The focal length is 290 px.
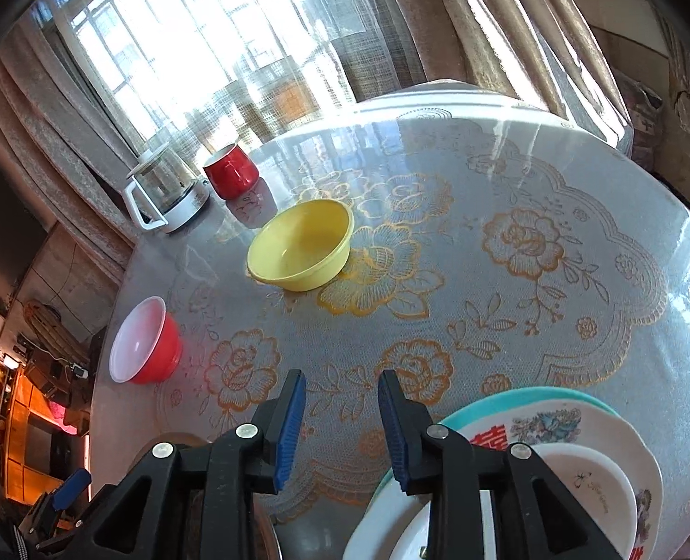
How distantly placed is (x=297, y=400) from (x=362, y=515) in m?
0.12

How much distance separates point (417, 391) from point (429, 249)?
0.13 metres

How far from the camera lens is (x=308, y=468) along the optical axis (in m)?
0.17

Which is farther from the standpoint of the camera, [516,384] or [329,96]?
[329,96]

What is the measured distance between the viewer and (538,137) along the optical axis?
321 millimetres

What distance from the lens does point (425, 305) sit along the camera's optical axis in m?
0.22

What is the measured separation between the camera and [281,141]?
61.0cm

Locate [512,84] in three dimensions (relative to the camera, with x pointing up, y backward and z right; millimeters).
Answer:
(580, -568, 484)

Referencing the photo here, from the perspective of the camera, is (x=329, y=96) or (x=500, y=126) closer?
(x=500, y=126)

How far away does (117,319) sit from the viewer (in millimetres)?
402

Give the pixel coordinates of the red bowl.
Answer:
(147,341)

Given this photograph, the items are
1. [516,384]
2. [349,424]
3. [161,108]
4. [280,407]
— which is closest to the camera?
[280,407]

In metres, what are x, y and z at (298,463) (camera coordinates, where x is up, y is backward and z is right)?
(-0.132, -0.171, -0.033)

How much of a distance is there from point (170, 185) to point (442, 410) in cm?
58.5

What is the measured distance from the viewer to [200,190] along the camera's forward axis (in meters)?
0.50

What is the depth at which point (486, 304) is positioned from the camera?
0.20 metres

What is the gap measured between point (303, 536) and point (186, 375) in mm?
204

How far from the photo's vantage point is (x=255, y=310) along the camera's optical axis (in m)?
0.28

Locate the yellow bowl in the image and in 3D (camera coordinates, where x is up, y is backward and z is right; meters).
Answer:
[302, 244], at (0.039, -0.310, -0.047)
